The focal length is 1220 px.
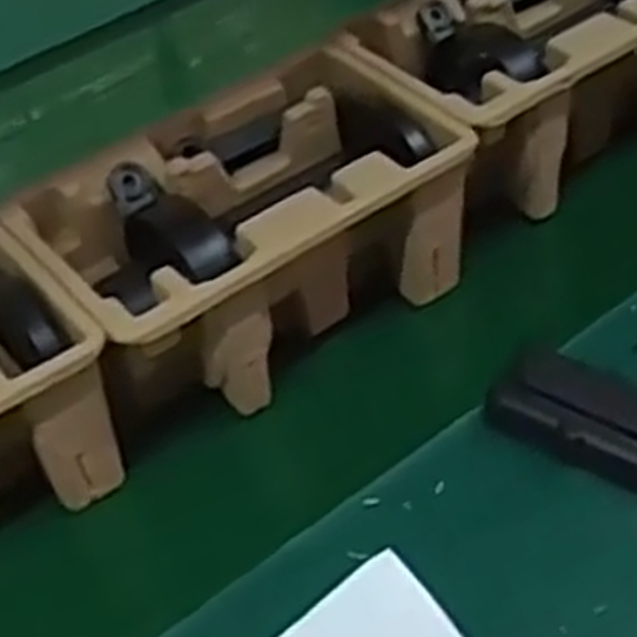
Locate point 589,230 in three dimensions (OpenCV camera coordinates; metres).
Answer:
(0.180, -0.059, 0.797)

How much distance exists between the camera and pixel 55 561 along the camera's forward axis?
645mm

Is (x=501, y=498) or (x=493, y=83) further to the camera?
(x=493, y=83)

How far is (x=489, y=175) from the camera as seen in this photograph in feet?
2.422

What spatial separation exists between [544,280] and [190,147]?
0.785 feet

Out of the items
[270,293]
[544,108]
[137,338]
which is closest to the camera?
[137,338]

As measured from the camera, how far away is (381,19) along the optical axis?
29.92 inches

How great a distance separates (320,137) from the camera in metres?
0.718

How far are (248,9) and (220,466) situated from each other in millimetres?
1533

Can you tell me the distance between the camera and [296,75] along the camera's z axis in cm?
73.9

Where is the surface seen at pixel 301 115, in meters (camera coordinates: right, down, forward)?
(-0.009, -0.118, 0.711)

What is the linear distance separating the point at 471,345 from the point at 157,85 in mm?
1518

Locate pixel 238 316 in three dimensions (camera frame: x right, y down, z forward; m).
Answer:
(-0.040, -0.001, 0.627)

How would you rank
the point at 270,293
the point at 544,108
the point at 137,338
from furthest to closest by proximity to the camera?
the point at 544,108, the point at 270,293, the point at 137,338

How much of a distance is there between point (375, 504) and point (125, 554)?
0.142 meters

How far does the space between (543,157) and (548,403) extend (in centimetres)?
17.5

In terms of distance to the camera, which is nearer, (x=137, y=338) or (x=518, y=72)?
(x=137, y=338)

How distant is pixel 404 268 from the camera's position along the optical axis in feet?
2.343

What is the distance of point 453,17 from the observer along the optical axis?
0.774 metres

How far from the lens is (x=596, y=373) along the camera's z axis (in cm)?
65.2

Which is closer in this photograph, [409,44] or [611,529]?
[611,529]

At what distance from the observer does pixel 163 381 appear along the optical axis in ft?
2.188

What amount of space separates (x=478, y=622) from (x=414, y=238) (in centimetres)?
22.8
